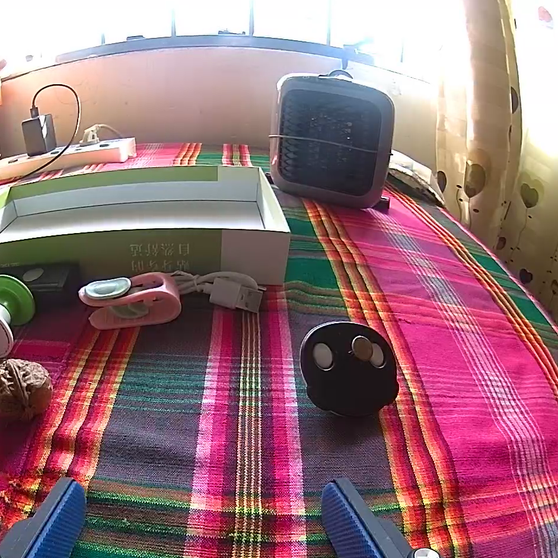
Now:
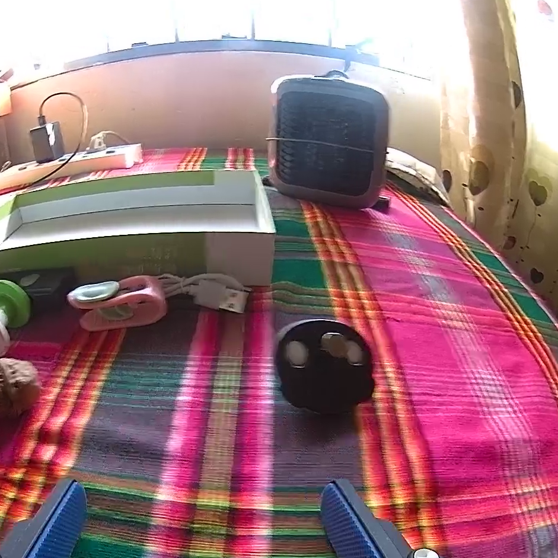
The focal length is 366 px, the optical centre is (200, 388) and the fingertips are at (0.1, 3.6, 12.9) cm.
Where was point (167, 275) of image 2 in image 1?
[180, 272]
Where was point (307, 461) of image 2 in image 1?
[335, 464]
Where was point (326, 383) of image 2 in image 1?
[352, 386]
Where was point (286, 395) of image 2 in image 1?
[312, 397]
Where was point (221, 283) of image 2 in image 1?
[236, 281]
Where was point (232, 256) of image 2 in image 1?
[247, 254]
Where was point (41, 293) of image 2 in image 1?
[45, 289]
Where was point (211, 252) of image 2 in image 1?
[226, 249]
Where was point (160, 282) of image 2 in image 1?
[173, 279]
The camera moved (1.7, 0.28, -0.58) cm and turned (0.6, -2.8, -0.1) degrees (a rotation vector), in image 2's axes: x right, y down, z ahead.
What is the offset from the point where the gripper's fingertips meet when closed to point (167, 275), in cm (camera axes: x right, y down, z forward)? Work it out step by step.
In image 1: (180, 272)
Lens distortion: small
Corrected for the turn = (180, 272) rotated by (-0.6, 2.8, 0.1) degrees = (198, 276)
Shift in x = 198 - 167 = 31 px
Pixels from centre = 198 - 200 = -2 px
Depth = (focal length * move right - pixels from centre * move ahead) / shift = (366 * 1.7 - (-2) * (-0.58)) / 31 = (622.2 - 1.16) / 31 = 621.04 / 31 = 20.0 cm
Right of the camera: about -1.9 cm
Down from the camera: about -6.4 cm
Offset = (right, down, depth) - fingertips = (-1.9, -6.4, 20.0) - (0.1, 3.6, 12.9) = (-2.0, -10.0, 7.1) cm
Would the fingertips close on that exact spot? no
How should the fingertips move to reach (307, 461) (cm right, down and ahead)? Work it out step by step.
In image 1: (335, 464)
Lens distortion: too large to triangulate
Depth: about 13.1 cm
Right of the camera: about 4.0 cm
Down from the camera: about 2.7 cm
Offset = (right, down, depth) - fingertips = (4.0, 2.7, 13.1) - (0.1, 3.6, 12.9) = (3.9, -0.9, 0.2) cm
Would the fingertips close on that exact spot? maybe
